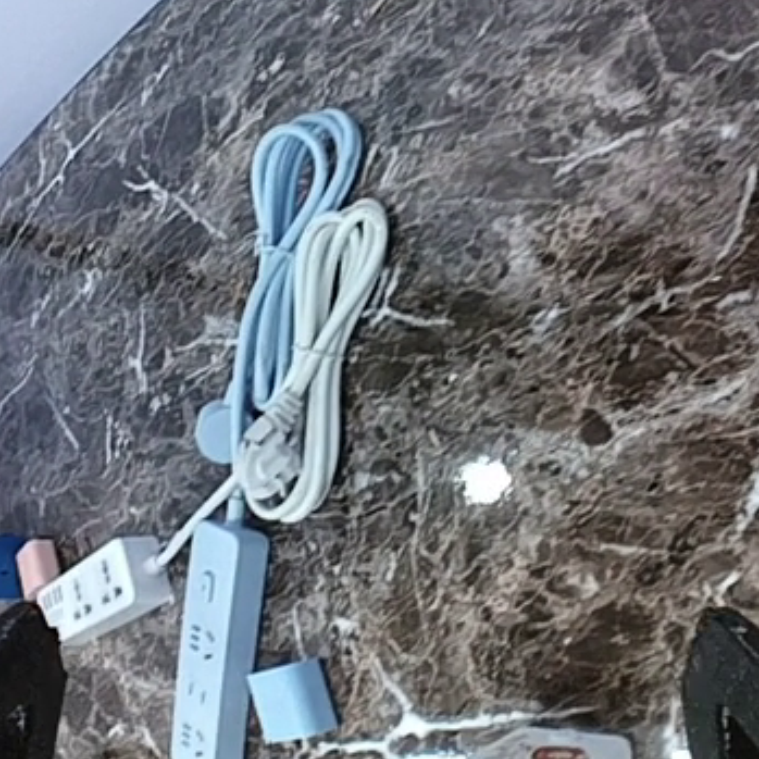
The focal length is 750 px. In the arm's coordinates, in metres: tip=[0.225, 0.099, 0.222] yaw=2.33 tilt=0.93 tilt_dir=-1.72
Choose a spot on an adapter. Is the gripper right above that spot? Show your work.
Adapter: at (116, 586)
Spot straight below the gripper: (735, 517)
Gap right in the image ≈ -0.391 m
Gap up in the image ≈ -0.063 m
Image right, in the arm's axes = (cos(yaw), sin(yaw)) = (cos(2.33), sin(2.33)) = (-0.688, 0.725)
Image up, in the arm's axes = (-sin(yaw), cos(yaw)) = (-0.725, -0.688)
Move = gap right × image right + gap up × image up = -0.391 × (-0.688, 0.725) + (-0.063) × (-0.725, -0.688) = (0.315, -0.240) m
Target = tip + move = (0.225, 0.099) + (0.315, -0.240) = (0.540, -0.141) m
Length of the move = √(0.315² + (-0.240)²) = 0.396 m
Lined up (within 0.02 m)? 0.396 ≥ 0.02, so no
